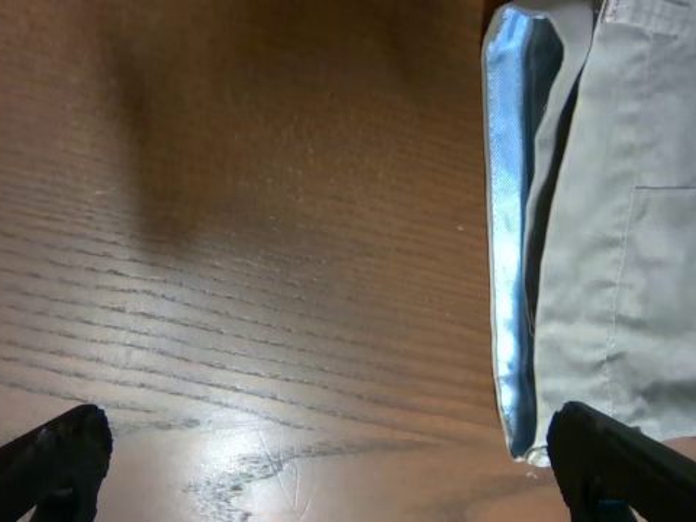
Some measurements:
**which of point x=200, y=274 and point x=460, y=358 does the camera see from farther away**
point x=460, y=358

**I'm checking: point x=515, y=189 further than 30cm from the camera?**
no

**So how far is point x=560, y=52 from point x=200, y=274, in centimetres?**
16.3cm

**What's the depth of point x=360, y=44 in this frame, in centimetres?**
17.1cm

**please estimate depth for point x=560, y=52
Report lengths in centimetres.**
18.5cm

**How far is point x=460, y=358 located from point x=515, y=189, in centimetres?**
7.7cm

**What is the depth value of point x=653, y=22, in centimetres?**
19.2cm

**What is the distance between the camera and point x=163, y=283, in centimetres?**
17.3cm

